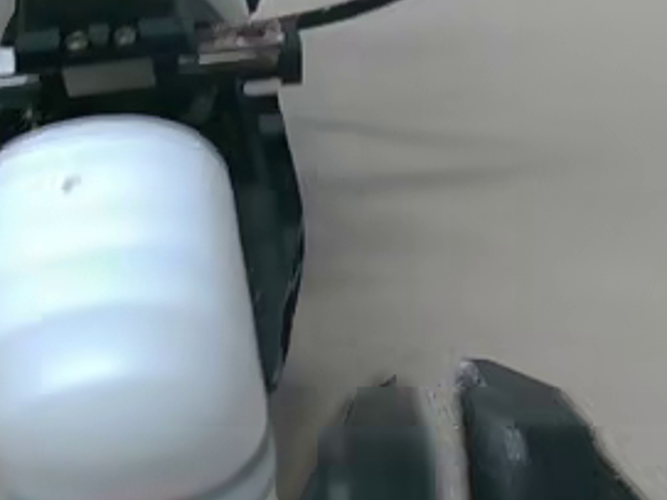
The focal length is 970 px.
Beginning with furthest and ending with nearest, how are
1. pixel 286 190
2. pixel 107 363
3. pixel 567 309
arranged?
pixel 567 309 > pixel 286 190 > pixel 107 363

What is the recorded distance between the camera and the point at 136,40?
0.203m

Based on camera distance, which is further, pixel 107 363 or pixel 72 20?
pixel 72 20

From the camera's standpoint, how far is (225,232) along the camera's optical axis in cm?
14.9

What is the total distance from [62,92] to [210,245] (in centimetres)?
8.3

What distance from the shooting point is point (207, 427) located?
0.133m

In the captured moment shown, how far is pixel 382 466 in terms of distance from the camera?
7.5cm

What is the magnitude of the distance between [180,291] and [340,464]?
63mm

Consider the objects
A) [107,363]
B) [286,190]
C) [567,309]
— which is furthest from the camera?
[567,309]

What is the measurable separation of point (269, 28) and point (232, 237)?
3.16 inches

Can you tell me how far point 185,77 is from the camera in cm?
21.0

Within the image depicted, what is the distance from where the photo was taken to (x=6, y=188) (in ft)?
0.476

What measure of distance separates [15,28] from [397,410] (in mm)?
160

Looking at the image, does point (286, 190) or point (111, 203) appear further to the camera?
point (286, 190)

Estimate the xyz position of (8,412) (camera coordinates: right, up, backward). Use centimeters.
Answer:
(-4.3, -2.1, -12.8)

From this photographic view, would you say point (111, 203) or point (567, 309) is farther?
point (567, 309)

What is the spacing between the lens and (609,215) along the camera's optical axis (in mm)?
307

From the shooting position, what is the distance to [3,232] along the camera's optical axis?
13.8cm

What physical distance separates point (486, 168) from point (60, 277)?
21.5cm

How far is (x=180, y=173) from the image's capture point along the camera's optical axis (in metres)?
0.148

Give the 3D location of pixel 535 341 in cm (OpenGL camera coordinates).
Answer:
(5.5, -2.5, -26.3)

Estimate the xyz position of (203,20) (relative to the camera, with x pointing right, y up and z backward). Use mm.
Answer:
(-29, 50, -219)

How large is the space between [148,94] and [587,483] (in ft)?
0.521
